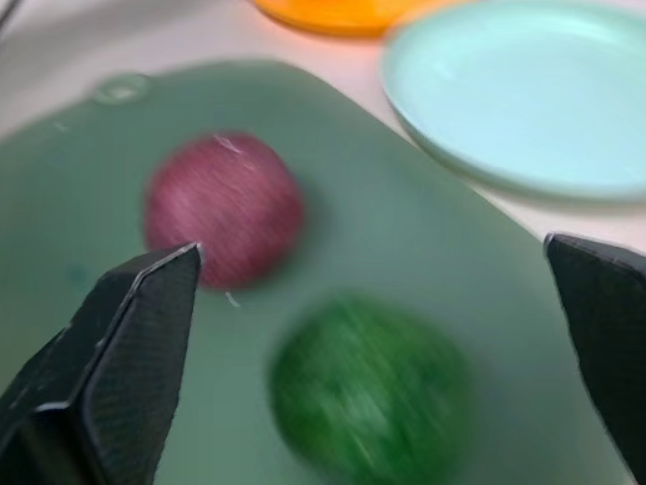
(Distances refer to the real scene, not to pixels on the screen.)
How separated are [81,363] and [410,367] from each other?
3.48 inches

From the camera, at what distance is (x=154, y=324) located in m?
0.074

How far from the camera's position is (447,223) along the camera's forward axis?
0.230 metres

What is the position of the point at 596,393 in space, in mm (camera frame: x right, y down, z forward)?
(46, 25, 83)

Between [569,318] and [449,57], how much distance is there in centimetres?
27.4

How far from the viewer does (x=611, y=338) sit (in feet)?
0.256

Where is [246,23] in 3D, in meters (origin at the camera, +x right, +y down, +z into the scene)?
(-0.059, -0.170, 0.375)

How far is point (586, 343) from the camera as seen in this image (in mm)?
85

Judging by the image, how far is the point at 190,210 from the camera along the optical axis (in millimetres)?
173

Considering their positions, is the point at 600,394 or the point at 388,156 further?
the point at 388,156

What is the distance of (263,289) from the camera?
8.13 inches

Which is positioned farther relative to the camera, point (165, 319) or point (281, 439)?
point (281, 439)

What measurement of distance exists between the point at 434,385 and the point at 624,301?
6.3cm

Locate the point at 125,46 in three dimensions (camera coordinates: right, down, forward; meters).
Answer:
(-0.145, -0.143, 0.354)

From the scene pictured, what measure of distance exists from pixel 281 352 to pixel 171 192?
2.84 inches

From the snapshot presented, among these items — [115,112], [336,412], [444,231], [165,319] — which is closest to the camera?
[165,319]

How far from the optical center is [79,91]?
31.6 cm

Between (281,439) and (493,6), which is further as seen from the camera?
(493,6)

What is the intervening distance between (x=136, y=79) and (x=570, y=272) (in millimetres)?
309

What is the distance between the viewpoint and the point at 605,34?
31.9cm

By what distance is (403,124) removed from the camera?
0.898 ft

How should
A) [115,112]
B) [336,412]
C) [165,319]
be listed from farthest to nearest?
[115,112] > [336,412] > [165,319]

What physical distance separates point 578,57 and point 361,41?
0.147 metres
